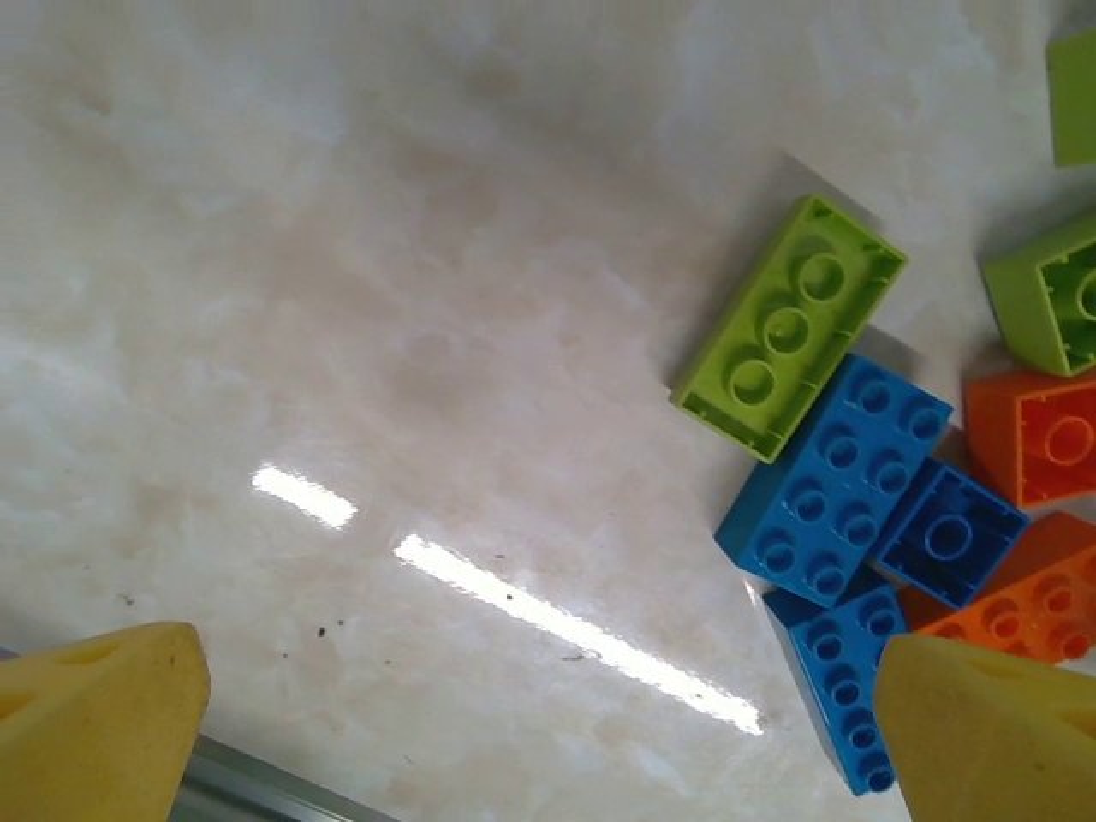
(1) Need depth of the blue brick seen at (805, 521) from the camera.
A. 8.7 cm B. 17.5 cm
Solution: B
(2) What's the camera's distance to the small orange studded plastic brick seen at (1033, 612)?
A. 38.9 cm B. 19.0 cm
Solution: B
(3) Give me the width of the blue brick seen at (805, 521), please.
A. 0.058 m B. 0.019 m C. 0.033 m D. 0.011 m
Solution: C
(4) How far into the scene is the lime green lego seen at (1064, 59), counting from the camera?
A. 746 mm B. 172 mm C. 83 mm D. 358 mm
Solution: B
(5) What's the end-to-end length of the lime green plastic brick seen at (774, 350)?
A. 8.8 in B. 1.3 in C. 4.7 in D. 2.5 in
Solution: D
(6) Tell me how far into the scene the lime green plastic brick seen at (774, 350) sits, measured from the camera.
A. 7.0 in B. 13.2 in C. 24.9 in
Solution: A
